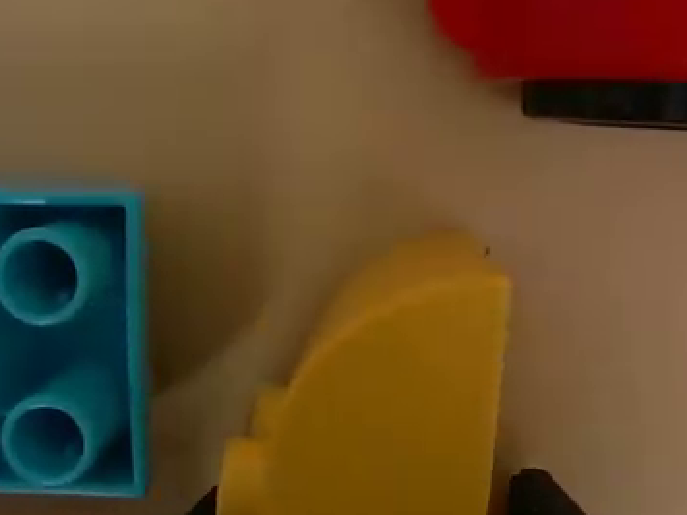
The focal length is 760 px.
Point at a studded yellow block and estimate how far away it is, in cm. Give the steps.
Location: (355, 490)
Opposite edges: (227, 455), (489, 482)
Apparent size = √((489 - 227)² + (482 - 455)²) = 263 px
Actual size ≈ 2.5 cm
Depth = focal length × actual size / apparent size = 760 × 2.5 / 263 = 7.2 cm
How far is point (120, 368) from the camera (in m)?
0.083
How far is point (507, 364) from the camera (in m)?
0.097
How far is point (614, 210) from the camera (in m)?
0.094
